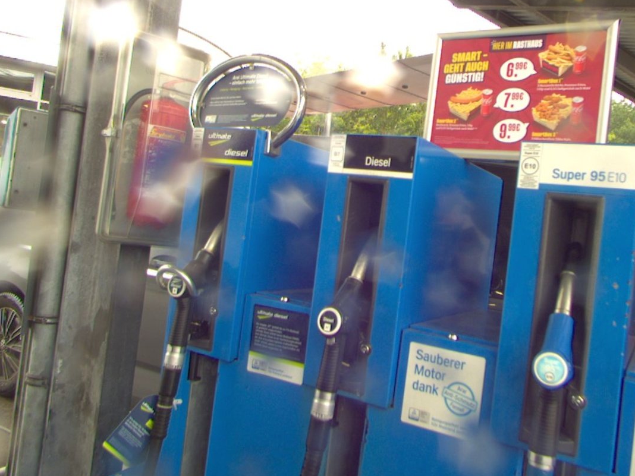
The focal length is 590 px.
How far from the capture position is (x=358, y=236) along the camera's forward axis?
70.1 inches

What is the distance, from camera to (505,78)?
1.28 meters

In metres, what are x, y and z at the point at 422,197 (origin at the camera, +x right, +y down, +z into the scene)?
(0.20, -0.08, 1.14)

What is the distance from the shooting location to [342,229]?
1762mm

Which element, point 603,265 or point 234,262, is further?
point 234,262

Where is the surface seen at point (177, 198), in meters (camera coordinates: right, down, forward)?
(-0.45, -0.13, 1.92)

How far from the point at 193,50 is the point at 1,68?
1365 cm

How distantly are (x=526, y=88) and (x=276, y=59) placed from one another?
0.59m

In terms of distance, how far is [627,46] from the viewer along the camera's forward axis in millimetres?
1202

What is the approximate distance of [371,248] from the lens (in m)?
1.90

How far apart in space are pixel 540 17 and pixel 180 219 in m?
1.20

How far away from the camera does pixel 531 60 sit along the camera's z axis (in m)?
1.36

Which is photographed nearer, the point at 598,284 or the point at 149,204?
the point at 149,204

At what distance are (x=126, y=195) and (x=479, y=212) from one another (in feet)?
3.43

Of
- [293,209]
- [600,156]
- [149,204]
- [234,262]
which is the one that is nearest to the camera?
[600,156]

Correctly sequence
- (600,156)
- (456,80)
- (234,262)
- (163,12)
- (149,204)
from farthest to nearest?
(234,262), (163,12), (149,204), (456,80), (600,156)

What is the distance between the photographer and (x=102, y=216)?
2.00 metres

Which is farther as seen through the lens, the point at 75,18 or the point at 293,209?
the point at 75,18

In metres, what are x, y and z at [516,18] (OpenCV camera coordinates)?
(0.45, -0.48, 1.30)

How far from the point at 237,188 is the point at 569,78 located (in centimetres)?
80

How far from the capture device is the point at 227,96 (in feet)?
4.51

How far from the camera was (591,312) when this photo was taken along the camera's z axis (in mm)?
2172

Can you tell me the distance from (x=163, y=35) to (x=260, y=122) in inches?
30.2
